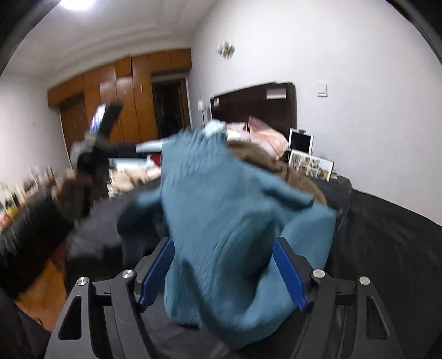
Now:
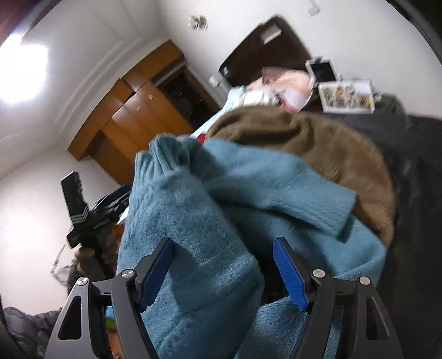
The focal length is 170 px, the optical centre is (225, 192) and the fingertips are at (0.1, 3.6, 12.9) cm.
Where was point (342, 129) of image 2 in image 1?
[306, 181]
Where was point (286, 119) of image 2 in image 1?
[273, 161]
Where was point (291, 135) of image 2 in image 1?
[275, 171]
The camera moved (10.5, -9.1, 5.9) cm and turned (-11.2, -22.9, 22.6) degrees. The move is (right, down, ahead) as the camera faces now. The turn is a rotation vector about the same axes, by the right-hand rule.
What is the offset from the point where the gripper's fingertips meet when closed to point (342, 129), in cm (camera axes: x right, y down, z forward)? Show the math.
In image 1: (306, 181)
Lens distortion: too large to triangulate
Estimated depth ≈ 17.4 cm
Right of the camera ≈ 15.6 cm
Down from the camera ≈ -8.3 cm
Offset = (right, down, depth) - fingertips = (15.6, -8.3, 17.4) - (0.1, 3.6, 12.9) = (15.5, -11.9, 4.5) cm
If I closed now, would that point be between the fingertips? no
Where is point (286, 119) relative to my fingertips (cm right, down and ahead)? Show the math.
In image 1: (273, 161)
Lens distortion: too large to triangulate
Estimated depth ≈ 23.5 cm
Right of the camera ≈ 9.5 cm
Down from the camera ≈ -11.4 cm
Offset = (right, down, depth) - fingertips = (9.5, -11.4, 23.5) - (0.1, 3.6, 12.9) = (9.4, -15.0, 10.6) cm
If I closed now, would that point be between the fingertips? no
